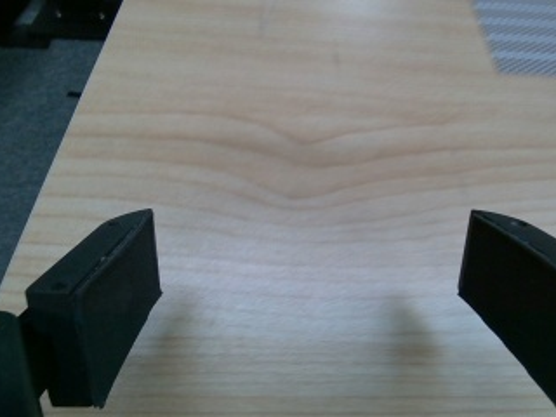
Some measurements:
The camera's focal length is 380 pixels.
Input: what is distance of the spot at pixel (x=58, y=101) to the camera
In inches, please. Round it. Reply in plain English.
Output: The distance between the lens and the spot at pixel (x=58, y=101) is 34 in.
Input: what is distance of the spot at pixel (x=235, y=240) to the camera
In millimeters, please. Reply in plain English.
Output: The spot at pixel (x=235, y=240) has a depth from the camera of 126 mm.
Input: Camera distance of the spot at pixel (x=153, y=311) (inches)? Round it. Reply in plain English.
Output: In this image, the depth of the spot at pixel (x=153, y=311) is roughly 4 in.
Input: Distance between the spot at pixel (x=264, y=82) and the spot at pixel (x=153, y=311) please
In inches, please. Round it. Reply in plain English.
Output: The spot at pixel (x=153, y=311) lies at a distance from the spot at pixel (x=264, y=82) of about 4 in.
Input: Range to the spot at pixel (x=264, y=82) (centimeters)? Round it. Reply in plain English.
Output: The z-distance from the camera to the spot at pixel (x=264, y=82) is 16 cm.
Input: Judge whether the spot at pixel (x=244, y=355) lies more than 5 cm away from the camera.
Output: Yes.
